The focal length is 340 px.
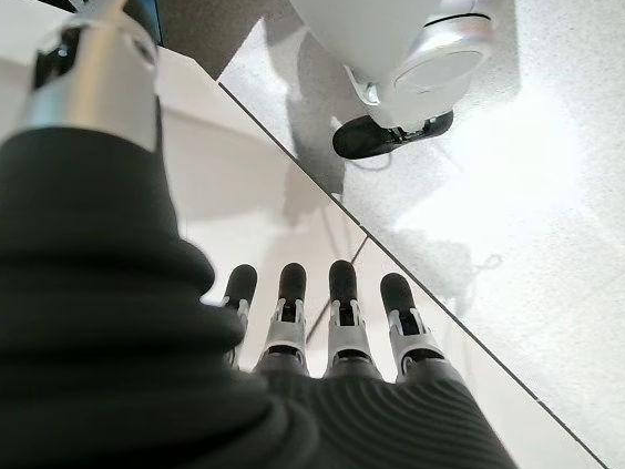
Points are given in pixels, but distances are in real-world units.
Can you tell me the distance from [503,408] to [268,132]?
1.606 ft

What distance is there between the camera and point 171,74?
0.419 m

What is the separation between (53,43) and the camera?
6.2 centimetres

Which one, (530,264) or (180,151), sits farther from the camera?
(530,264)

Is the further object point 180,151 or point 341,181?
point 341,181

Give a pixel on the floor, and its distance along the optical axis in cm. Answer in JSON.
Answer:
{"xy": [594, 237], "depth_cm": 50.3}

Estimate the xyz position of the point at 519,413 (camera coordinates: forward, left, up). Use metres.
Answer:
(0.421, -0.229, -0.196)

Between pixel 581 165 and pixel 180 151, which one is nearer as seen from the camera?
pixel 180 151

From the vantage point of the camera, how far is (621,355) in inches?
21.08

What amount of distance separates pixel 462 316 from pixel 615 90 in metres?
0.371

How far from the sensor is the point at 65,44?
0.061m

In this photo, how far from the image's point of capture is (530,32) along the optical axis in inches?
18.06

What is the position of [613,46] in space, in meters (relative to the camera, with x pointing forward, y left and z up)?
(0.442, -0.380, 0.240)

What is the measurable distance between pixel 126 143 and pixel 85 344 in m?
0.033

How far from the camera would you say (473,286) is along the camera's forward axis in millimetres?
564

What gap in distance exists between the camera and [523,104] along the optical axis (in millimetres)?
482

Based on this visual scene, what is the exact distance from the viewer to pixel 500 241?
0.536 meters

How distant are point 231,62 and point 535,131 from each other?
0.479m
